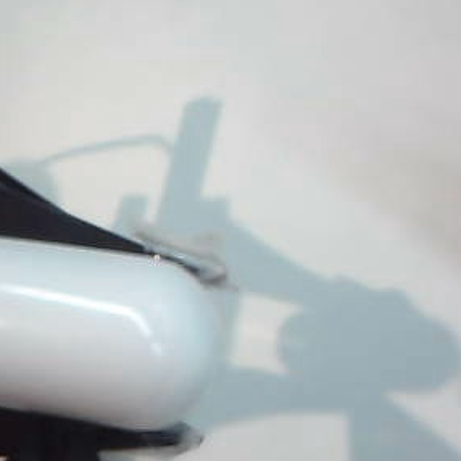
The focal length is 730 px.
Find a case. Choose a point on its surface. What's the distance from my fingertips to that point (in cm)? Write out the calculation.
Where the fingertips would meet: pixel (63, 445), depth ≈ 9.6 cm
Case: pixel (49, 332), depth ≈ 9.1 cm
Forward = object depth − fingertip depth = 9.1 − 9.6 = -0.5 cm
Right of the fingertips ≈ -0.1 cm
Down from the fingertips ≈ -1.6 cm
Total distance = √(forward² + right² + down²) = √((-0.5)² + (-0.1)² + (-1.6)²) = 1.7 cm
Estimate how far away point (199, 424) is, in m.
0.26
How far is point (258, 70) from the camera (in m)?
0.31
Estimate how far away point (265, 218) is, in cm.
27.8
